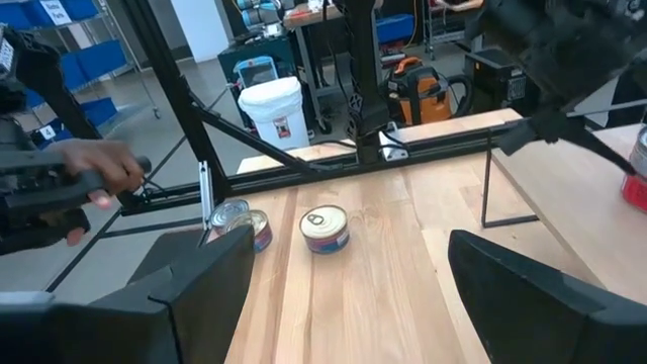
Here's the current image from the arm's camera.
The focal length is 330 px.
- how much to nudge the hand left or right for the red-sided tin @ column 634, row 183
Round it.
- 29 centimeters right
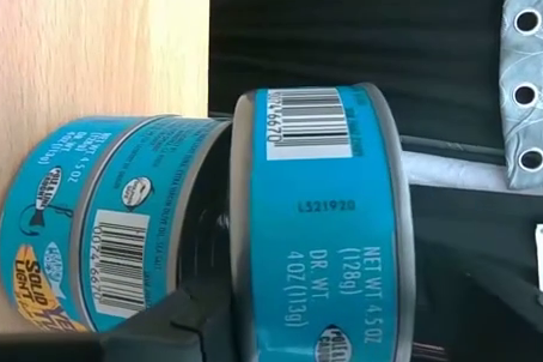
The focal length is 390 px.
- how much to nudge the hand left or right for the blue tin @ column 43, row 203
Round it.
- 8 centimeters left
